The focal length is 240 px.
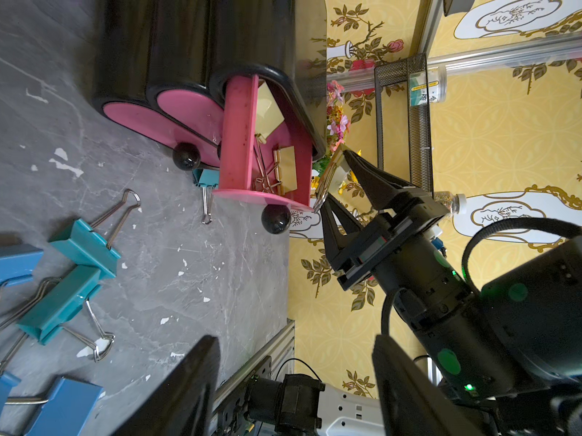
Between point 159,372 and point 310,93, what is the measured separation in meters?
0.33

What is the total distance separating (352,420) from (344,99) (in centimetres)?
80.6

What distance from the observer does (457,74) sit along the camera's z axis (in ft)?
2.35

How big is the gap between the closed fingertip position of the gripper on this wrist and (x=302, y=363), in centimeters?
77.7

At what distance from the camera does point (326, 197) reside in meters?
0.26

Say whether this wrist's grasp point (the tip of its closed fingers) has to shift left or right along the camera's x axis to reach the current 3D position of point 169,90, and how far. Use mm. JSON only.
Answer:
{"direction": "left", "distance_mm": 93}

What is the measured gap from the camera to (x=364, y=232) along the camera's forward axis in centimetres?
20.8

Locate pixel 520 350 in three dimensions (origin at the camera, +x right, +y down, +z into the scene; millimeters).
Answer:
(141, 76, 150)

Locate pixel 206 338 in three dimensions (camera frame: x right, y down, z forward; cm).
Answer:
(-3.3, 4.4, 9.7)

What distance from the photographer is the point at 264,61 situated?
163 mm

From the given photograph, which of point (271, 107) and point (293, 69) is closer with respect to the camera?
point (293, 69)

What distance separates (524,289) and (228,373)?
1.414 feet

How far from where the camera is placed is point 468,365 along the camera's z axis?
169mm

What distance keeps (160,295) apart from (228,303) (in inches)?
6.12

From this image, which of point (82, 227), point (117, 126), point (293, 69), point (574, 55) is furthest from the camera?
point (574, 55)

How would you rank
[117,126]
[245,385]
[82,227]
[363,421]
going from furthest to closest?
[245,385] > [363,421] > [117,126] > [82,227]

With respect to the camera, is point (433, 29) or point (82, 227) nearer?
point (82, 227)

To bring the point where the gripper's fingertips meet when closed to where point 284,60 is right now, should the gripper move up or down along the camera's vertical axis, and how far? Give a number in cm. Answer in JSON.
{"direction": "up", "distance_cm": 15.3}

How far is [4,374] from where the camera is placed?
0.515ft

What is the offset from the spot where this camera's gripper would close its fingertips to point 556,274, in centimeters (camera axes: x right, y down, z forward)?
(14.7, -1.8, 3.8)

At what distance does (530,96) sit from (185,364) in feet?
3.21

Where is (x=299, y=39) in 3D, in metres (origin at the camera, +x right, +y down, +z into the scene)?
(0.007, -0.135, 0.192)

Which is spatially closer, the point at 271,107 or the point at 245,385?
the point at 271,107

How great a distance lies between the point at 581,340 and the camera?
0.424 feet

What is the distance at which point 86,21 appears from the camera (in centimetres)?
20.9

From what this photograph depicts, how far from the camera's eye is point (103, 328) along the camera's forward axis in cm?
22.7

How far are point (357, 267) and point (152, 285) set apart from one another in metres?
0.23
